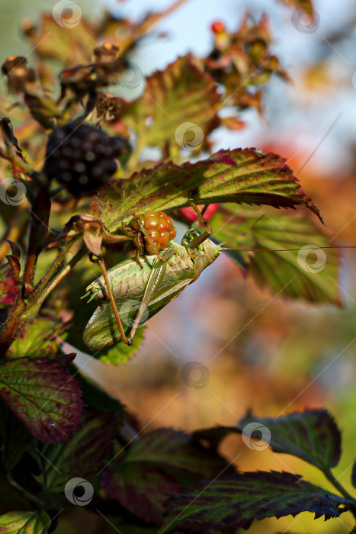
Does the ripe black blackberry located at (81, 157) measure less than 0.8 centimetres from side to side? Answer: No
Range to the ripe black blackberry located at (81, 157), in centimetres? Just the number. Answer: 16.5
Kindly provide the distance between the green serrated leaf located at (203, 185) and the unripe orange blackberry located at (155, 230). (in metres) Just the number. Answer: 0.017
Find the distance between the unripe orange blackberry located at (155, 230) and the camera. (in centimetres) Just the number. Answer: 17.6
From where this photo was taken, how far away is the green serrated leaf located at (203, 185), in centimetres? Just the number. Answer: 16.7
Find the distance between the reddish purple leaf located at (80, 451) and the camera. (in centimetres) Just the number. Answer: 18.1
